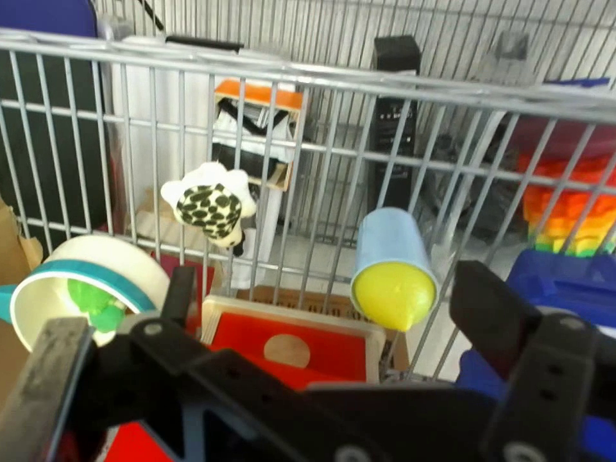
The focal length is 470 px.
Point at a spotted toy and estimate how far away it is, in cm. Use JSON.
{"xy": [209, 205], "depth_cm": 30.1}
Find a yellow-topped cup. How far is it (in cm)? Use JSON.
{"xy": [396, 256], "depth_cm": 26.0}
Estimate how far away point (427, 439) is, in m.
0.08
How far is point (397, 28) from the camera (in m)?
0.84
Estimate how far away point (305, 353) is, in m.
0.34
